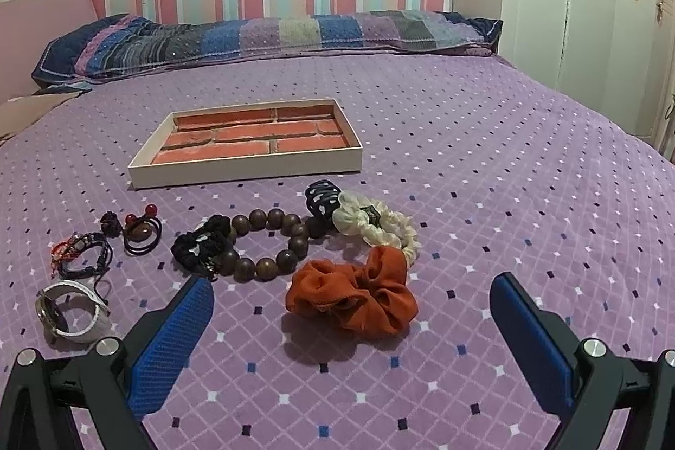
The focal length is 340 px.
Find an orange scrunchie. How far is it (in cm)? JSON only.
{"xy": [371, 301], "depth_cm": 22.0}
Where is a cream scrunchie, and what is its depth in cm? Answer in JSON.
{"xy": [347, 225], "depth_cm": 30.6}
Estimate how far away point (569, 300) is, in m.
0.245
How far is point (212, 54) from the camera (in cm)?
119.1
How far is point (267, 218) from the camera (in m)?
0.346
